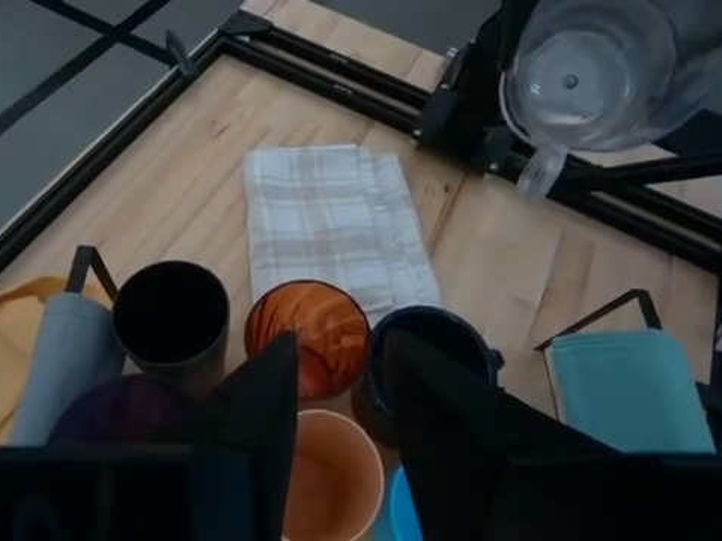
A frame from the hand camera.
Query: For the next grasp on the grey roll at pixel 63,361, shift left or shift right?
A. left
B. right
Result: A
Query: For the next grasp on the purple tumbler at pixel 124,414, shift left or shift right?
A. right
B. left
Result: B
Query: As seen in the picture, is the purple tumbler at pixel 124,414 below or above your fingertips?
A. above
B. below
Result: B
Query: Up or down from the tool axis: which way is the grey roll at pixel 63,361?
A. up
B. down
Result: B
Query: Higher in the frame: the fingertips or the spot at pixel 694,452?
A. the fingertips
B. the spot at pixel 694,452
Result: A
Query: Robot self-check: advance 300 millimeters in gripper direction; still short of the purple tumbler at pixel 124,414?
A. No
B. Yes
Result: A
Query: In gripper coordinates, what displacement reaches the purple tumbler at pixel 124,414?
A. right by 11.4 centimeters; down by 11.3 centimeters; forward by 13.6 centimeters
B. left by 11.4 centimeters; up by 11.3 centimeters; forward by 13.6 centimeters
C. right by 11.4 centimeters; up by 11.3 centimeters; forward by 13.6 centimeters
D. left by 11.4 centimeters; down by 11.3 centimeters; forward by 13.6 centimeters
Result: D
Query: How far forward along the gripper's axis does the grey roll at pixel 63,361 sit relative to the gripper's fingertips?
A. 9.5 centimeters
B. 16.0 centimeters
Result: B
